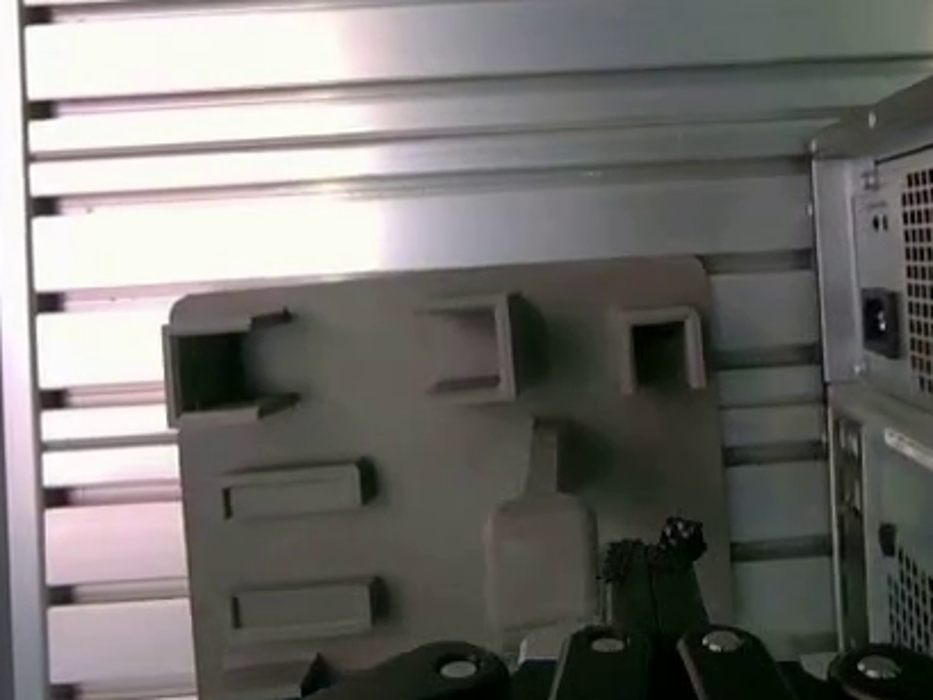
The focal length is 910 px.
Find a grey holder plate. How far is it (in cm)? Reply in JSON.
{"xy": [434, 468], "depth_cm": 36.2}
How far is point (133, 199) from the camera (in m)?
0.372
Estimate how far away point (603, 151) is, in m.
0.375
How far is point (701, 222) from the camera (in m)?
0.375
